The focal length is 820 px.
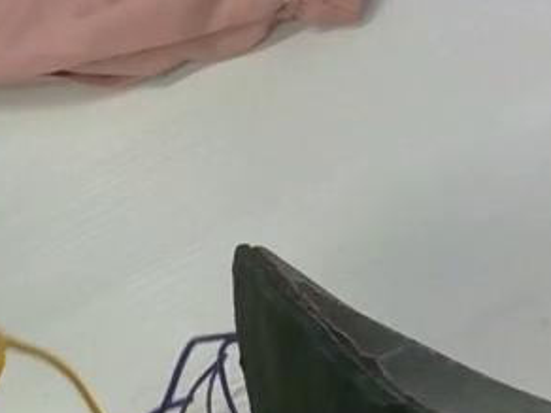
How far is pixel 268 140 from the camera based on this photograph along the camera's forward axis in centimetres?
39.7

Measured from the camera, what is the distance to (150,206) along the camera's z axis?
393mm

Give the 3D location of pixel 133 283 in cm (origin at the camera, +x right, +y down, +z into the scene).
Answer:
(-6.7, 3.6, 38.0)

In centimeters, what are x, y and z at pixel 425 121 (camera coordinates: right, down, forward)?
(6.4, -3.8, 38.8)

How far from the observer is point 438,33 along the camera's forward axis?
404mm

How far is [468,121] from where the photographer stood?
38.5cm

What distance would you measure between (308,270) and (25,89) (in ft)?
0.611

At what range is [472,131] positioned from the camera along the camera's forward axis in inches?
15.08

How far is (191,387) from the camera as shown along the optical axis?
358mm

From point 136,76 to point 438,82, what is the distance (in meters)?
0.144

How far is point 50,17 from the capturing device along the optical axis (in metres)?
0.407

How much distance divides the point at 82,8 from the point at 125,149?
0.075 meters

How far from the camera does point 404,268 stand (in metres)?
0.364

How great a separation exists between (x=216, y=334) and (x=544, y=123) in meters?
0.165

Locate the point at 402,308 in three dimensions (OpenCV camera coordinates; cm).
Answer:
(4.9, 4.1, 35.8)

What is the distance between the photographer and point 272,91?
0.407 metres

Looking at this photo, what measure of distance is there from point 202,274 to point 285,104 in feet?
0.302

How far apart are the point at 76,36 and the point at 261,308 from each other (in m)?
0.294
